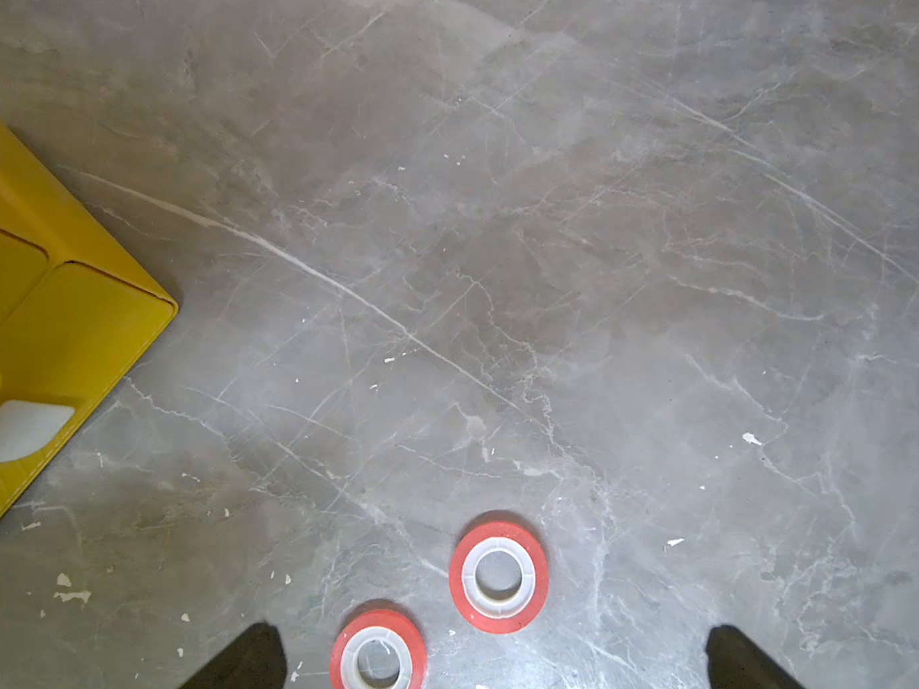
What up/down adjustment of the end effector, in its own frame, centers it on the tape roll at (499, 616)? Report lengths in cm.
down: 12.0
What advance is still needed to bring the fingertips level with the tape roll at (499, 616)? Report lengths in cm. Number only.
10.4
